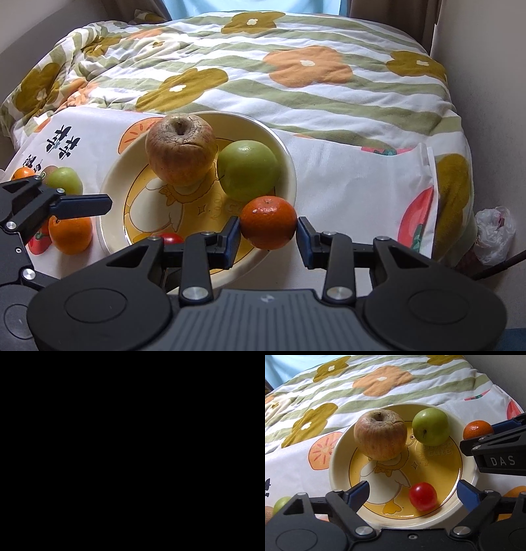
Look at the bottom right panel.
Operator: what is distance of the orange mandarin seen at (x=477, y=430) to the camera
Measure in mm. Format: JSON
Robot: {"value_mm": 173}
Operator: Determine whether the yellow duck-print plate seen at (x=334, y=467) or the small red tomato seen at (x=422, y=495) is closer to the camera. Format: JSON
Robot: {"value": "small red tomato"}
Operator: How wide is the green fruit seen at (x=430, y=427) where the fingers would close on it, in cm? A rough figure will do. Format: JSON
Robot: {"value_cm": 5}
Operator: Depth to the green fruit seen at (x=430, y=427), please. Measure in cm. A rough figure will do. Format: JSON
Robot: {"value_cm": 22}
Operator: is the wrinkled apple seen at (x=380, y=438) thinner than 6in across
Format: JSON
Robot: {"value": true}
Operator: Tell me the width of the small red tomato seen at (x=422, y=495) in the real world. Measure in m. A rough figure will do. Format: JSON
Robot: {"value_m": 0.03}
